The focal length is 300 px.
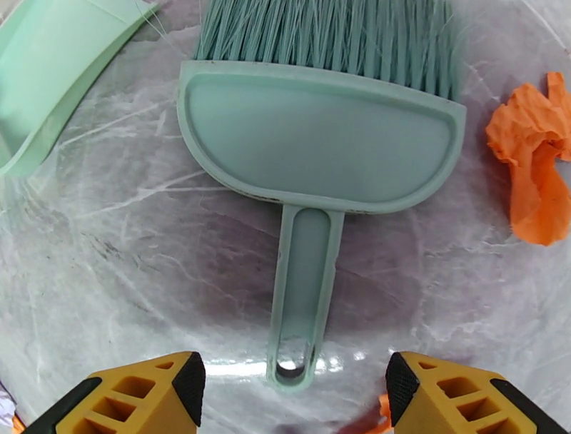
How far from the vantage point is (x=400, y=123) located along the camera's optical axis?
113 millimetres

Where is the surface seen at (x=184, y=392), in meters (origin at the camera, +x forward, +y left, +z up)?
(0.072, 0.032, -0.051)

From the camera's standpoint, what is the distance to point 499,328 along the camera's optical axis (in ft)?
0.404

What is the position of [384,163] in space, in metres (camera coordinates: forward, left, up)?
(0.114, -0.036, 0.021)

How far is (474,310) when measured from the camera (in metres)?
0.122

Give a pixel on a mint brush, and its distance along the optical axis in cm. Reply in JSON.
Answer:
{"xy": [314, 135], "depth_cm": 11.3}

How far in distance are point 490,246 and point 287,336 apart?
0.103 metres

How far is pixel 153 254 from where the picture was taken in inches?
4.64

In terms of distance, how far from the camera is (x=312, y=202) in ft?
0.369

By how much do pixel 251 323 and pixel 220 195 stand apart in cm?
5.4

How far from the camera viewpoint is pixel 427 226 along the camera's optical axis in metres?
0.119

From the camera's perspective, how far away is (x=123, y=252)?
0.118m

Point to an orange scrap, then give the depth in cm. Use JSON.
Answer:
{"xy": [532, 156], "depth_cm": 11.0}

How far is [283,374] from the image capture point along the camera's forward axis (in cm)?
12.2

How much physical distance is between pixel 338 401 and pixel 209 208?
0.352ft

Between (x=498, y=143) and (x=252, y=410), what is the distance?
6.72 inches
